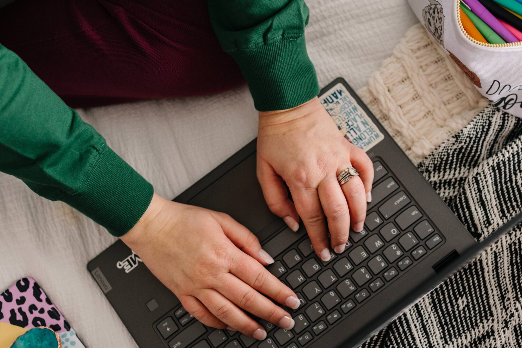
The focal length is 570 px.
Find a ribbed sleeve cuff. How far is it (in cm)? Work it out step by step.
Position in the image: (113, 194)
Opposite edges: (95, 163), (131, 228)
Apparent size = √((131 − 95)² + (228 − 163)²) = 74 px
Physical size ≈ 6.7 cm
Depth = focal length × physical size ÷ apparent size = 570 × 6.7 ÷ 74 = 51.6 cm
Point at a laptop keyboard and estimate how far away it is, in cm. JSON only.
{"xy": [314, 293], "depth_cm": 53.1}
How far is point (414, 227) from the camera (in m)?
0.530
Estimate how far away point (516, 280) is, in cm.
54.6
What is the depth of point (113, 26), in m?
0.565
